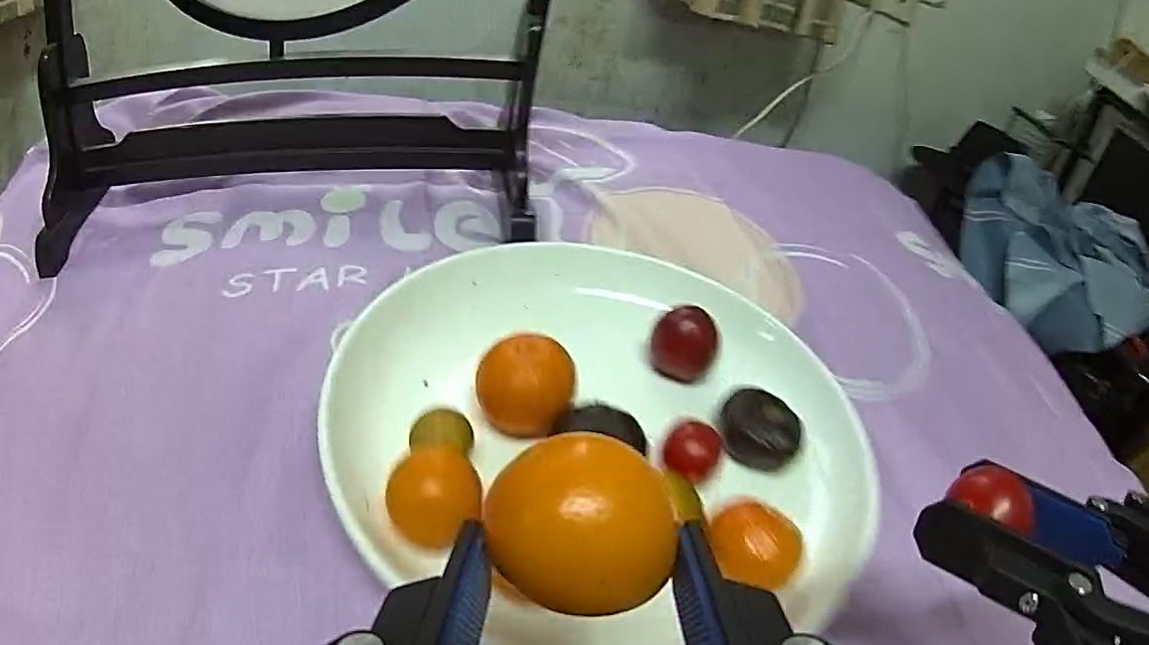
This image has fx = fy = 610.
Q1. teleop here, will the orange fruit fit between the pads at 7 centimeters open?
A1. yep

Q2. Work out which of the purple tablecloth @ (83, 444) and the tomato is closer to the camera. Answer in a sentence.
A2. I'd say the tomato.

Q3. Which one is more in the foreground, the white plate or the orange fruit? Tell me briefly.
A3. The orange fruit, by the look of it.

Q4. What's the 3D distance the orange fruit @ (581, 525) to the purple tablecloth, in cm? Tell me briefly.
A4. Around 26.2 centimeters, point to point.

